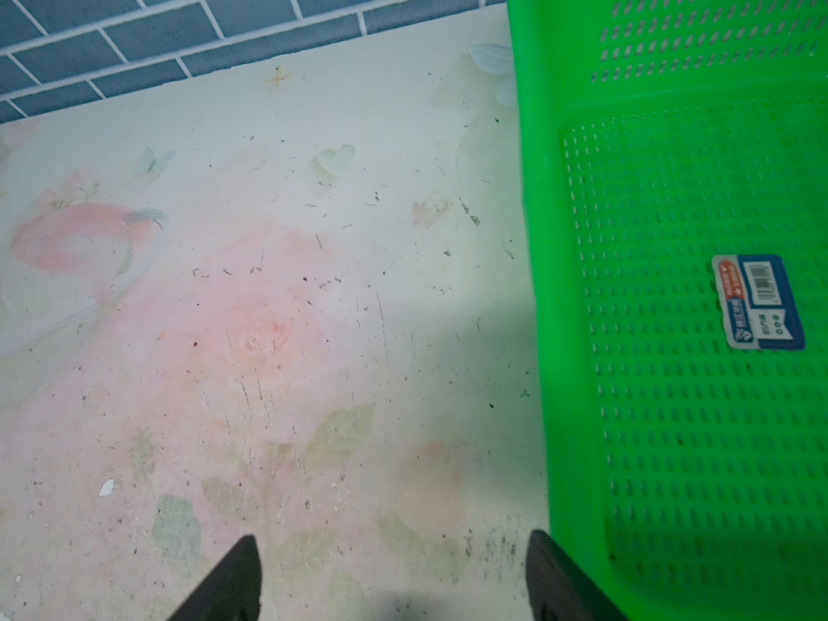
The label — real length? Best guess, 5.3 cm.
